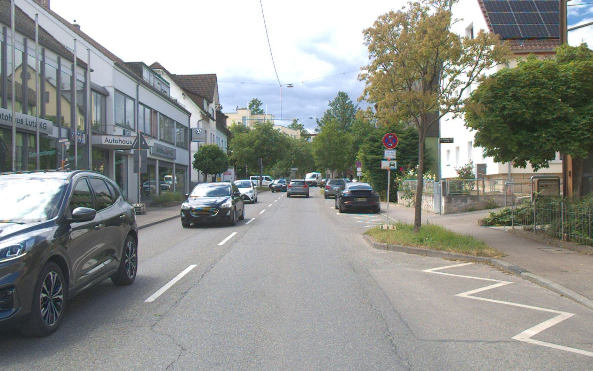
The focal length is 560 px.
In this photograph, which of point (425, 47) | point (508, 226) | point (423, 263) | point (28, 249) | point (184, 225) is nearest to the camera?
point (28, 249)

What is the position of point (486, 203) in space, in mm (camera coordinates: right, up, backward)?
(7494, -663, -22265)

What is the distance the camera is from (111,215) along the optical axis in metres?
7.40

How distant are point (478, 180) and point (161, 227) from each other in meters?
12.6

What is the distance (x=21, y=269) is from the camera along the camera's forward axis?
17.2 ft

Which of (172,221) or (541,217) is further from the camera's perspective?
(172,221)

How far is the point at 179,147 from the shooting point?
154 feet

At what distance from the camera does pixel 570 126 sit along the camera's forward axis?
12814mm

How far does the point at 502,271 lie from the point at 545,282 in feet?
3.36

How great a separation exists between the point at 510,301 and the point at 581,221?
18.2 ft

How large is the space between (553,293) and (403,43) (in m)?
6.64

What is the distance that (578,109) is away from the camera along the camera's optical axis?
1307 cm

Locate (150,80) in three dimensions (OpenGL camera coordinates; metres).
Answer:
(-10.67, 7.31, -40.96)

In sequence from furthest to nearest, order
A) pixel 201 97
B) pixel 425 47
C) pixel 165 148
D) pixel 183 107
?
pixel 201 97 > pixel 183 107 > pixel 165 148 > pixel 425 47

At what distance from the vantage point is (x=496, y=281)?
8322mm

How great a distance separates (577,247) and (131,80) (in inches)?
1121

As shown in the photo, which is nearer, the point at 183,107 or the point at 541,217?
the point at 541,217

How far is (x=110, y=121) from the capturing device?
30.7 meters

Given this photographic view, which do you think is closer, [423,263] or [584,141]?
[423,263]

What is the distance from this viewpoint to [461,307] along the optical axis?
22.0 feet

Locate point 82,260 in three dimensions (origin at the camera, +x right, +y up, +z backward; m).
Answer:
(-2.50, -0.84, -6.56)

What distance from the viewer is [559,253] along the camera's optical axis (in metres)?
10.7

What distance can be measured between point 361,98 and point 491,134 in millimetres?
3458
